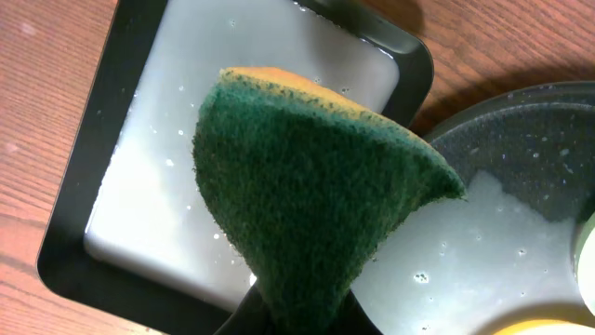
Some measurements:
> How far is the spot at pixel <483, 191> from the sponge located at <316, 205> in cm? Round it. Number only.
24
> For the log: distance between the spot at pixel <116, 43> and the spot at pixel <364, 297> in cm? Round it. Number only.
27
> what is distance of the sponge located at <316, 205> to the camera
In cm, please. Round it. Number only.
6
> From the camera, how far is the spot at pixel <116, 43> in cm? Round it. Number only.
18
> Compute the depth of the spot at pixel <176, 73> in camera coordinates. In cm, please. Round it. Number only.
22
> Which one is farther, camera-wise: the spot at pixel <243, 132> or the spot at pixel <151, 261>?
spot at pixel <151, 261>
